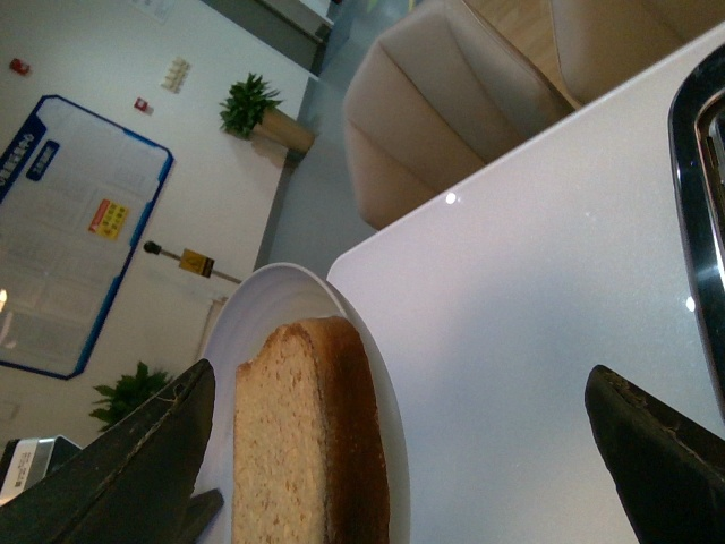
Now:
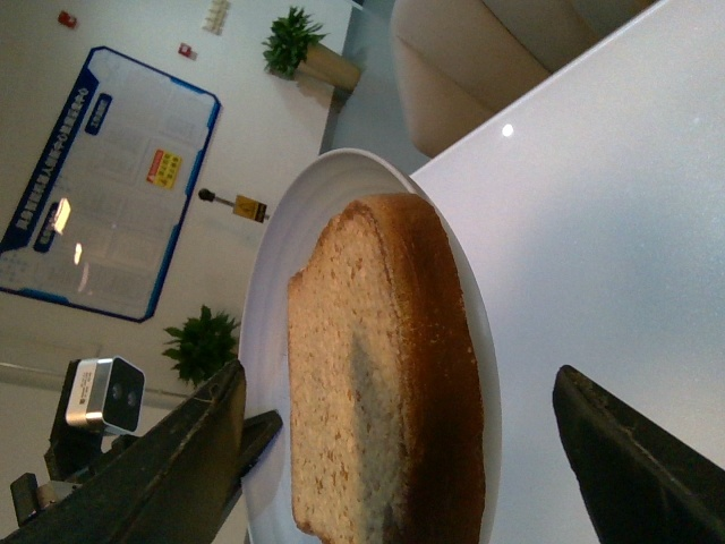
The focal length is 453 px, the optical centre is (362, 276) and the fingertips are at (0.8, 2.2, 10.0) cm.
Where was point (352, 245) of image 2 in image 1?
[294, 358]
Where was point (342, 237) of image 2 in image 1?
[287, 348]
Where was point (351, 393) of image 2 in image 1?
[289, 484]
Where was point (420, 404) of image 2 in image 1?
[340, 502]
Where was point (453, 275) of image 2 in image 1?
[371, 394]
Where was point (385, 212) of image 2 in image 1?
[321, 340]
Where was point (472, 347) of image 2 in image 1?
[383, 453]
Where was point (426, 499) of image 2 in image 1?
out of view
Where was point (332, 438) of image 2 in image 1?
[271, 522]
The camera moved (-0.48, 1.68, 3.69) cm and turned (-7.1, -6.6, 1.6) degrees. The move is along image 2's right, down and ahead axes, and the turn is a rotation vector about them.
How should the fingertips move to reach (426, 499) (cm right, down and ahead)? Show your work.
Same point in image 1: out of view, so can't triangulate
Depth ~ 9.7 cm
Right of the camera = (x - centre x) * depth / focal length = (426 - 362) * 9.7 / 453 = 1.4 cm
Down from the camera = (y - centre y) * depth / focal length = (499 - 276) * 9.7 / 453 = 4.8 cm
Offset = (right, down, depth) - fingertips = (1.4, 4.8, 9.7) - (0.8, 2.2, 10.0) = (0.6, 2.6, -0.3) cm
Between the fingers? no
